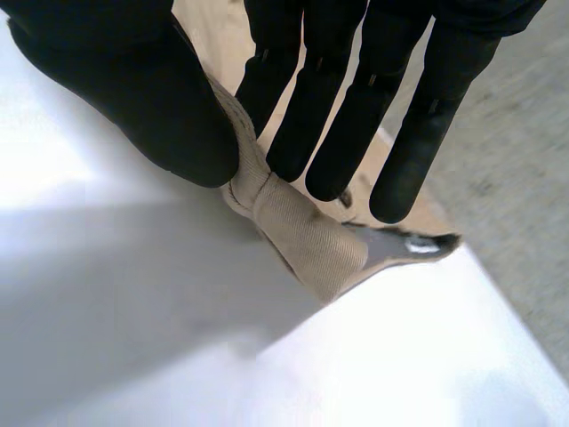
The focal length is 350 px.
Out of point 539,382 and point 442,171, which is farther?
point 442,171

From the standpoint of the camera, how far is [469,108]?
0.54 meters

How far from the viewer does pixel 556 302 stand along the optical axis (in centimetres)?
49.7

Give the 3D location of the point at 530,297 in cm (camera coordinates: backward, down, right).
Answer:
(-51.6, 12.9, 37.0)

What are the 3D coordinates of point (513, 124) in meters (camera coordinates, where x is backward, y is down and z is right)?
(-0.510, -0.127, 0.341)

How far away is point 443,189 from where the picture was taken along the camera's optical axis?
1.888 ft

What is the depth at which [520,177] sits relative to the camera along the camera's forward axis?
0.51 metres

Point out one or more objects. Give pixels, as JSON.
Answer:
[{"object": "trousers", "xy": [303, 235]}]

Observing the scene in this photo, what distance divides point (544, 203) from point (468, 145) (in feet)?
0.44

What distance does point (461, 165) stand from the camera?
556mm

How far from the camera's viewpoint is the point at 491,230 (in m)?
0.54

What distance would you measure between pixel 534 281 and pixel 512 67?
0.32m

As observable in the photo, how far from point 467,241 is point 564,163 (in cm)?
16.9

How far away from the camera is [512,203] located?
519mm

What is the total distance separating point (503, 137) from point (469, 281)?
226 mm

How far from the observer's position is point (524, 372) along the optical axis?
15.51 inches
